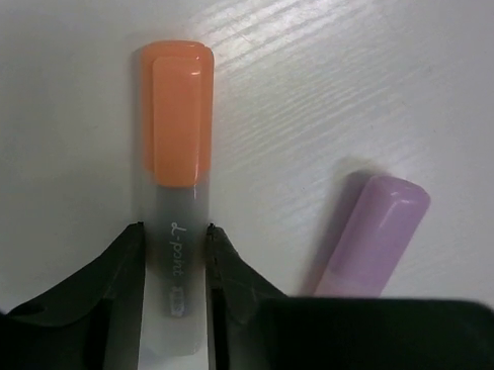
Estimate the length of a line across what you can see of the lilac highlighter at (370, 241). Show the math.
True size: about 2.3 cm
Endpoints: (345, 229), (400, 257)
Apparent size = sqrt((400 - 345)^2 + (257 - 229)^2) = 62 px
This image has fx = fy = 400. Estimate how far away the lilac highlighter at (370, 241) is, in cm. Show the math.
Depth = focal length * true size / apparent size = 400 * 2.3 / 62 = 14.8 cm
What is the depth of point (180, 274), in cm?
14.6
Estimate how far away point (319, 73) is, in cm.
13.7
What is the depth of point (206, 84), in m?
0.123
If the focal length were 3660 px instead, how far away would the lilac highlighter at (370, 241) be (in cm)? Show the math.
Depth = focal length * true size / apparent size = 3660 * 2.3 / 62 = 135.8 cm
